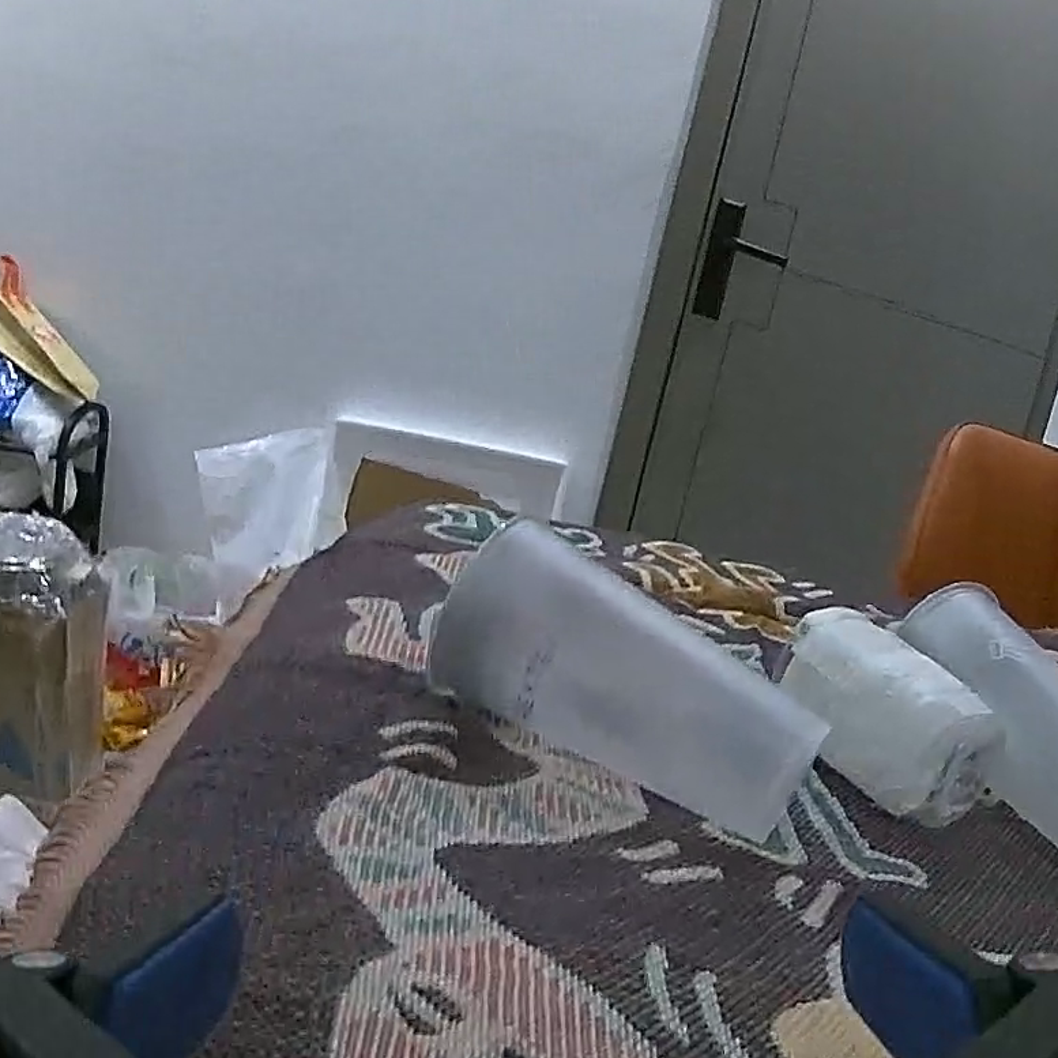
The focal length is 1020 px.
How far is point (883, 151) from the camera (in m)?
1.687
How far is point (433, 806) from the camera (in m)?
0.359
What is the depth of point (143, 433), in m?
1.857
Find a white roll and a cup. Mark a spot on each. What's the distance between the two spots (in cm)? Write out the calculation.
White roll: pixel (915, 740), depth ≈ 41.1 cm
Cup: pixel (545, 642), depth ≈ 39.0 cm
Gap in the image plane ≈ 16.2 cm
Depth gap = 41.1 - 39.0 = 2.1 cm
Straight-line distance = √(gap in the image plane² + depth gap²) = √(16.2² + 2.1²) = 16.3 cm
